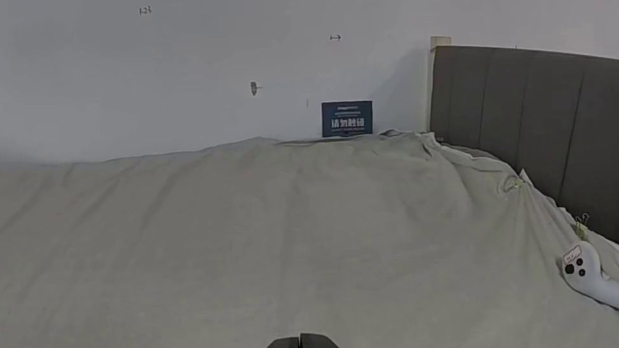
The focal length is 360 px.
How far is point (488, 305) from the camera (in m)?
0.392
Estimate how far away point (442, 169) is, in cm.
78.8
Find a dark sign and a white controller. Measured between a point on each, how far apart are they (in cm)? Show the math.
Dark sign: pixel (341, 117), depth ~ 122.2 cm
White controller: pixel (582, 264), depth ~ 38.7 cm
Offset across the image ~ 40.9 cm
Depth offset = 122.2 - 38.7 = 83.5 cm
Straight-line distance = sqrt(offset across the image**2 + depth offset**2) = sqrt(40.9**2 + 83.5**2) = 93.0 cm
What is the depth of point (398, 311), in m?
0.402
